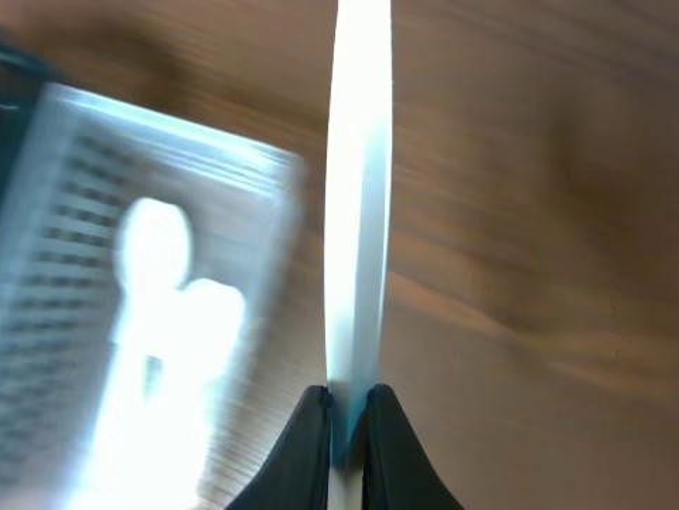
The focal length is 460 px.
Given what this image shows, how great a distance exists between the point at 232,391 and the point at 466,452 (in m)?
0.153

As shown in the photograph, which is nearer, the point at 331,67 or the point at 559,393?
the point at 559,393

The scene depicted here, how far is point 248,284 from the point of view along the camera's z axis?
30.5cm

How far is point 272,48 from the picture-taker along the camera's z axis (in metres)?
0.319

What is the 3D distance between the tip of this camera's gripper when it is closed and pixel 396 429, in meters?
0.022

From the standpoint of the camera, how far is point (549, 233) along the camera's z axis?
0.962ft

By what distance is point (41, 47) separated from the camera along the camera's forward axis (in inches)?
13.14

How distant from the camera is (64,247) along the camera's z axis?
0.826ft

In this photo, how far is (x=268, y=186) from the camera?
1.015 feet

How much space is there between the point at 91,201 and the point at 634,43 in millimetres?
356

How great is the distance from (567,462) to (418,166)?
0.683ft

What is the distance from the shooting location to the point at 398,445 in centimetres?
7.0

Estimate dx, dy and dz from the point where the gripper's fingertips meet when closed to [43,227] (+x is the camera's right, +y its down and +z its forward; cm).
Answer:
(-15.2, -4.8, 13.9)

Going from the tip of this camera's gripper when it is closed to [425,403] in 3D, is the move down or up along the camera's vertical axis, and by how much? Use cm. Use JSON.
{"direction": "down", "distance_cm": 5.9}

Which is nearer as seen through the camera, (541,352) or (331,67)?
(541,352)

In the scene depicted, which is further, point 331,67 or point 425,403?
point 331,67

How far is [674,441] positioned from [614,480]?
44mm

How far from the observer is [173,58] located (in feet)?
1.064

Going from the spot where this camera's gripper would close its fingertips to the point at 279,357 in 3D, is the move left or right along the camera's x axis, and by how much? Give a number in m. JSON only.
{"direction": "left", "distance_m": 0.040}

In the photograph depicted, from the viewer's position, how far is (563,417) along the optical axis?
28.3 centimetres

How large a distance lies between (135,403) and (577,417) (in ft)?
0.929

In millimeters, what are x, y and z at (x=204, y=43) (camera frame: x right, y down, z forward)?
(-95, -149, 323)

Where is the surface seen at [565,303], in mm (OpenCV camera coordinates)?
(143, 31, 288)

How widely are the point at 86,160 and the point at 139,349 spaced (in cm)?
12.2

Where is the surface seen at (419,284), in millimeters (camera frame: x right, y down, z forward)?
(52, 19, 297)
